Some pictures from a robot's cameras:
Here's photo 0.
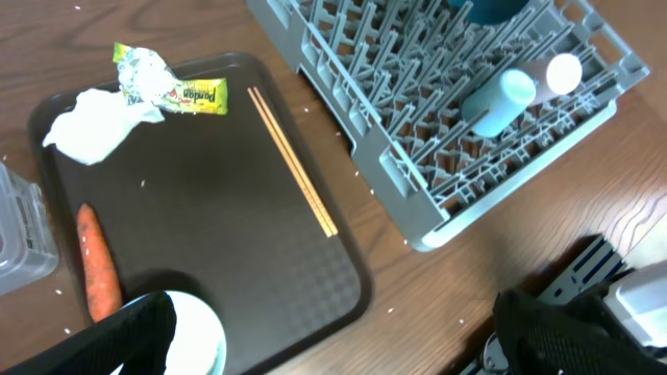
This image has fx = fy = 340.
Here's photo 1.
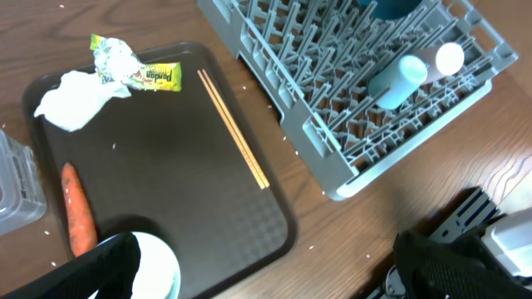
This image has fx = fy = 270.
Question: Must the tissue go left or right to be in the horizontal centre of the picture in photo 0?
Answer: Right

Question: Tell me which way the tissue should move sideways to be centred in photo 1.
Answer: Right

